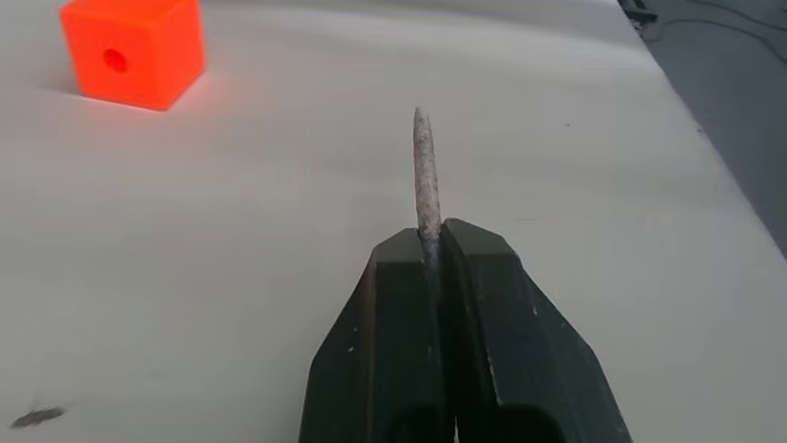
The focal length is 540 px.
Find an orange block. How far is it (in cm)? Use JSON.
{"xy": [132, 30], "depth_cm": 14.7}
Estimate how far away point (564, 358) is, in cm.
6.5
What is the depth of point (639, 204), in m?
0.16
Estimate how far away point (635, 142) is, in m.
0.18
